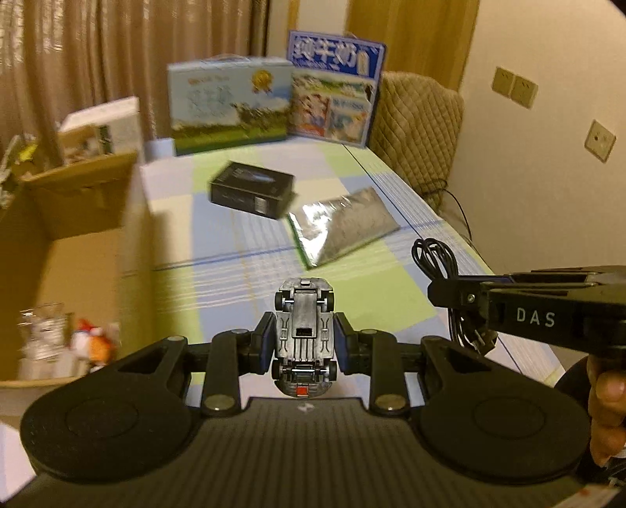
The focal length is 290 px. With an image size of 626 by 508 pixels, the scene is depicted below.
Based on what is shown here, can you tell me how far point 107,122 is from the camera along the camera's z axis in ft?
1.470

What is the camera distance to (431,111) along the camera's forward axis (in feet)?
2.727

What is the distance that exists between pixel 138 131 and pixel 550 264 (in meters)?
1.172

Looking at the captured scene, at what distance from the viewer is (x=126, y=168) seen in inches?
14.08

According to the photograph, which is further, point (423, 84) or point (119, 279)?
point (423, 84)

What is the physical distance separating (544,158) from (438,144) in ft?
1.292

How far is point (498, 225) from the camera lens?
0.868 metres

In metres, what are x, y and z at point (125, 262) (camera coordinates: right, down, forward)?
(-0.155, 0.012, 0.218)

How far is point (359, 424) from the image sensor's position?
0.176ft

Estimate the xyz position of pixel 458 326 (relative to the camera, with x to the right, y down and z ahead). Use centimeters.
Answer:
(9.9, 5.1, 16.7)

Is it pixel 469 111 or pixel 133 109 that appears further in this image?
pixel 469 111

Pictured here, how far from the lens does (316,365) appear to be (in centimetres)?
12.7

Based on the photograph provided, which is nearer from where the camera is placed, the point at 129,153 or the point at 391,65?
the point at 129,153

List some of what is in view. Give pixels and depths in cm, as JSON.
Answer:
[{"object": "open cardboard box", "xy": [78, 249], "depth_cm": 36.8}, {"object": "taller blue printed box", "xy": [334, 90], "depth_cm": 63.5}, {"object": "blue-and-green milk carton case", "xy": [231, 105], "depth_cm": 57.3}, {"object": "checked tablecloth", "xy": [218, 280], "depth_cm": 37.5}, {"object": "white box", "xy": [106, 125], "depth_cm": 45.1}, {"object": "toy car", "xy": [303, 337], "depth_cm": 13.5}]

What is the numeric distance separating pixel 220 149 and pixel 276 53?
0.819 m

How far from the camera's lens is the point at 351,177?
607 mm

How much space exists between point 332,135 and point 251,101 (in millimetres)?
232

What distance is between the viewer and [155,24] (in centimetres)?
95.5
